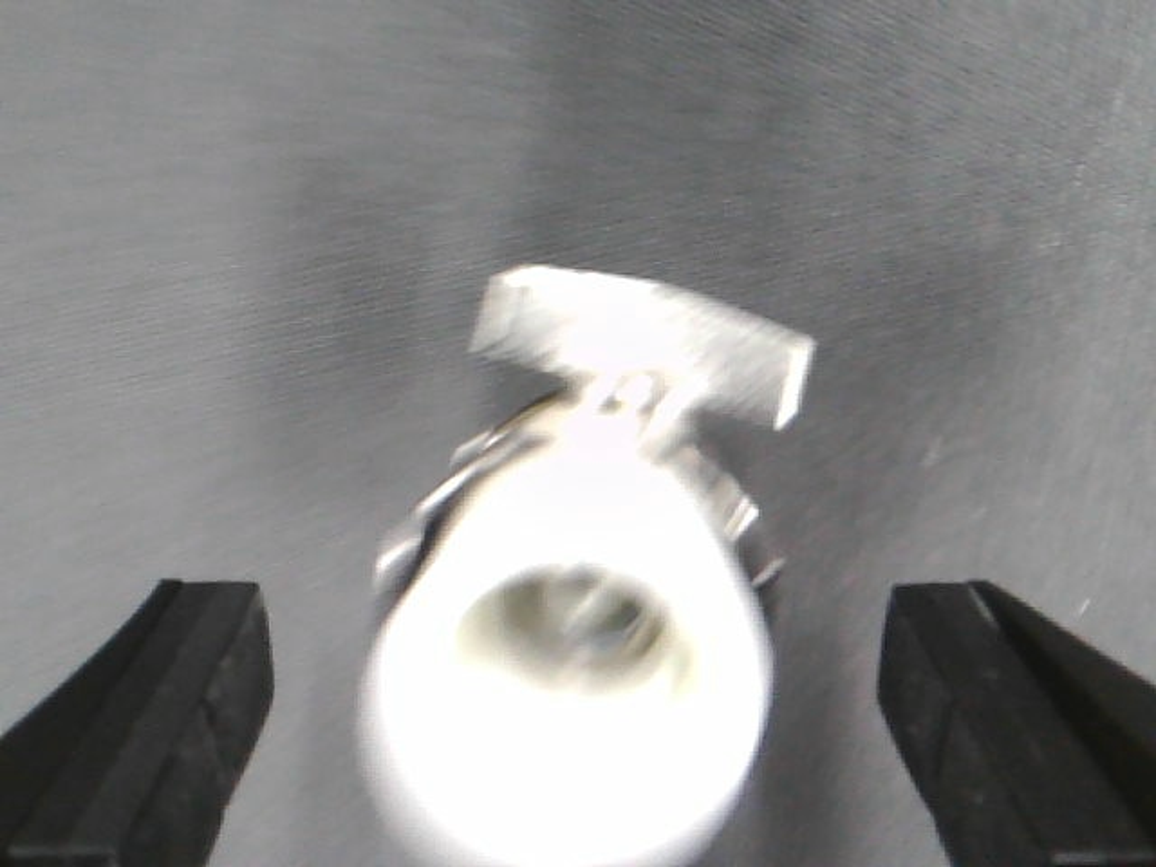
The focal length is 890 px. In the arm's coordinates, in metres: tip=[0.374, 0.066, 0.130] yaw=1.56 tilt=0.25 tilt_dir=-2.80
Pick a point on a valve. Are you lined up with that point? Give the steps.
Valve: pixel (578, 633)
Where the gripper would land: (583, 591)
Gap right in the picture ≈ -0.004 m
Gap up in the picture ≈ -0.025 m
Picture right, in the arm's axes = (cos(yaw), sin(yaw)) = (cos(1.56), sin(1.56)) = (0.011, 1.000)
Picture up, in the arm's axes = (-sin(yaw), cos(yaw)) = (-1.000, 0.011)
Move = gap right × picture right + gap up × picture up = -0.004 × (0.011, 1.000) + (-0.025) × (-1.000, 0.011) = (0.025, -0.004) m
Target = tip + move = (0.374, 0.066) + (0.025, -0.004) = (0.399, 0.062) m
Length of the move = √(0.025² + (-0.004)²) = 0.025 m
Lined up (within 0.02 m)? 0.025 ≥ 0.02, so no
